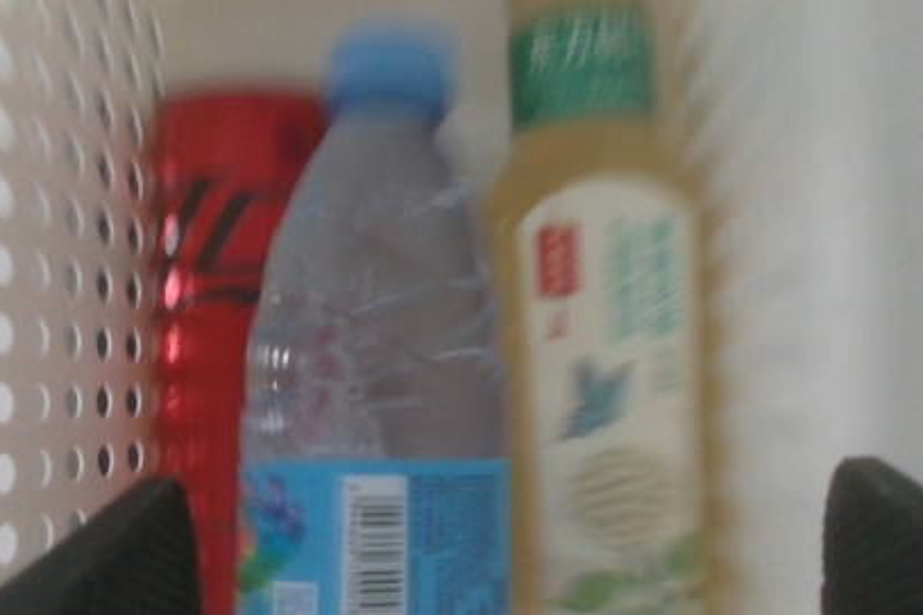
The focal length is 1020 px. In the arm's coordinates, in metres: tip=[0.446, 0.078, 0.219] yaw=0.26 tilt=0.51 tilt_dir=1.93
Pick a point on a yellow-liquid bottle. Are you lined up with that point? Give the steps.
Yellow-liquid bottle: at (608, 396)
Going straight down, the gripper lands at: (536, 472)
Error right in the picture ≈ 0.018 m
Error up in the picture ≈ 0.018 m
Picture right, in the arm's axes = (cos(yaw), sin(yaw)) = (cos(0.26), sin(0.26)) = (0.966, 0.257)
Picture up, in the arm's axes = (-sin(yaw), cos(yaw)) = (-0.257, 0.966)
Move = error right × picture right + error up × picture up = 0.018 × (0.966, 0.257) + 0.018 × (-0.257, 0.966) = (0.013, 0.022) m
New position = tip + move = (0.446, 0.078) + (0.013, 0.022) = (0.459, 0.100) m
Length of the move = √(0.013² + 0.022²) = 0.026 m
Lined up (within 0.02 m)? 0.026 ≥ 0.02, so no
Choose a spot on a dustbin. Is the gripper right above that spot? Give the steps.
Dustbin: at (21, 282)
Going straight down, the gripper lands at: (536, 472)
Error right in the picture ≈ -0.123 m
Error up in the picture ≈ 0.051 m
Picture right, in the arm's axes = (cos(yaw), sin(yaw)) = (cos(0.26), sin(0.26)) = (0.966, 0.257)
Picture up, in the arm's axes = (-sin(yaw), cos(yaw)) = (-0.257, 0.966)
Move = error right × picture right + error up × picture up = -0.123 × (0.966, 0.257) + 0.051 × (-0.257, 0.966) = (-0.132, 0.018) m
New position = tip + move = (0.446, 0.078) + (-0.132, 0.018) = (0.314, 0.096) m
Length of the move = √((-0.132)² + 0.018²) = 0.133 m
Lined up (within 0.02 m)? 0.133 ≥ 0.02, so no
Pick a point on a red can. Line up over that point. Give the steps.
Red can: at (216, 373)
Going straight down, the gripper lands at: (536, 472)
Error right in the picture ≈ -0.089 m
Error up in the picture ≈ 0.029 m
Picture right, in the arm's axes = (cos(yaw), sin(yaw)) = (cos(0.26), sin(0.26)) = (0.966, 0.257)
Picture up, in the arm's axes = (-sin(yaw), cos(yaw)) = (-0.257, 0.966)
Move = error right × picture right + error up × picture up = -0.089 × (0.966, 0.257) + 0.029 × (-0.257, 0.966) = (-0.093, 0.005) m
New position = tip + move = (0.446, 0.078) + (-0.093, 0.005) = (0.353, 0.083) m
Length of the move = √((-0.093)² + 0.005²) = 0.093 m
Lined up already (within 0.02 m)? 0.093 ≥ 0.02, so no
